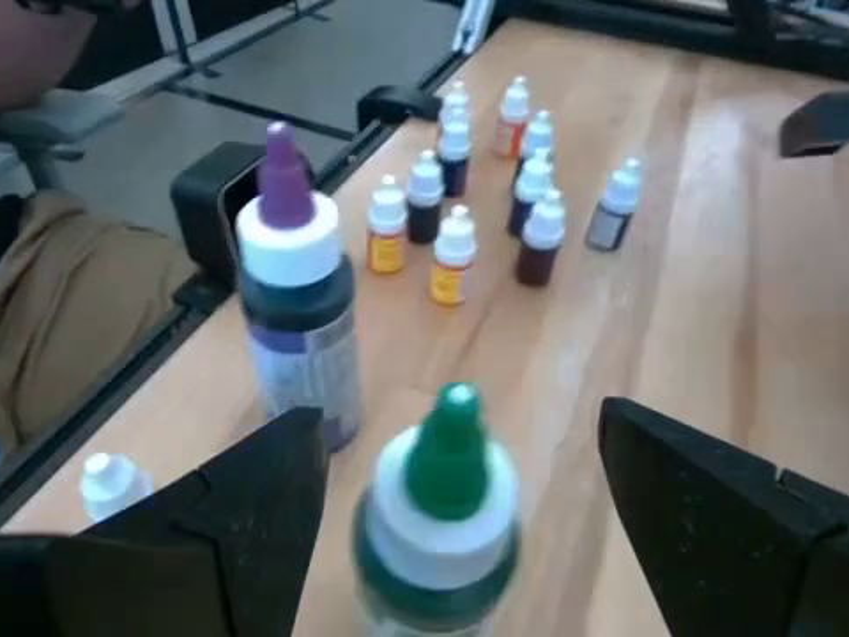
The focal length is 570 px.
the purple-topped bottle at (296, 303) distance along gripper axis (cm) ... 5.5
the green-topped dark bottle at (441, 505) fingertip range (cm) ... 1.9
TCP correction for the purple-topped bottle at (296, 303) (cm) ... left: 4.3; up: 0.4
